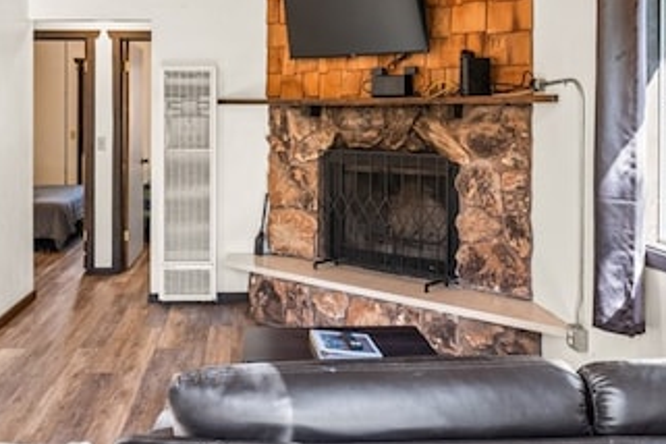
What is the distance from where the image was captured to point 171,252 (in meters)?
5.16

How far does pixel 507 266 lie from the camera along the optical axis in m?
4.00

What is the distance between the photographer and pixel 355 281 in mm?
4344

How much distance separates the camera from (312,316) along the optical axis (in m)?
4.70

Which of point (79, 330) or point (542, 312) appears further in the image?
point (79, 330)

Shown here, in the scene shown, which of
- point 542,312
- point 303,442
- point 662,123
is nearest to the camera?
point 303,442

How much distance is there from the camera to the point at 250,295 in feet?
17.1

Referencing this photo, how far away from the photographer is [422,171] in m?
4.29

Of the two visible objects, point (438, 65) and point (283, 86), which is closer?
point (438, 65)

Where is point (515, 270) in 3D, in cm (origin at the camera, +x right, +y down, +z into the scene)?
(103, 26, 397)

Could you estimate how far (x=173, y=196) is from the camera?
5.12m

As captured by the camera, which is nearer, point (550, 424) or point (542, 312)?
point (550, 424)

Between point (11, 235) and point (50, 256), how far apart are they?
2.10 m

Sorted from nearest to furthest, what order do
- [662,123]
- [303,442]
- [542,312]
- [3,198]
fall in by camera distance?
[303,442]
[662,123]
[542,312]
[3,198]

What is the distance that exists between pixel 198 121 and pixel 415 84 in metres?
1.79

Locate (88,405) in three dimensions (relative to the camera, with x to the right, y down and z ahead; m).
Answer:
(-1.24, 0.91, 3.40)

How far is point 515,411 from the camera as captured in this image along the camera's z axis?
1395mm

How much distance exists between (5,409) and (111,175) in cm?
286

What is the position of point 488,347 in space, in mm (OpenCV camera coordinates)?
(858, 682, 3938)

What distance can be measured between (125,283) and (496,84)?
3576mm

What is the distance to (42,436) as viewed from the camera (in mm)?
3057

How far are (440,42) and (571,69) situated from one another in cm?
95

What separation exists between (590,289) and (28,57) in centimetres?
425
